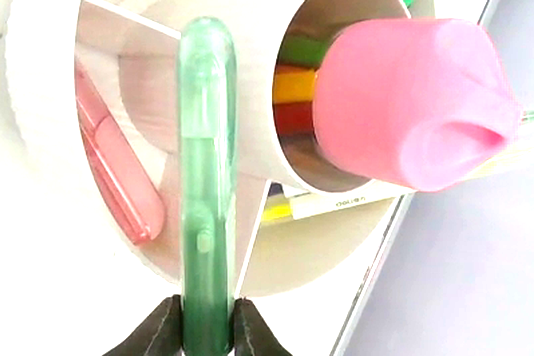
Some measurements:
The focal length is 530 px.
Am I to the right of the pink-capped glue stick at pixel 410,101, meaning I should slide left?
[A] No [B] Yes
[A]
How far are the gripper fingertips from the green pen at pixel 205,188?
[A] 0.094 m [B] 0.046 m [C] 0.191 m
[B]
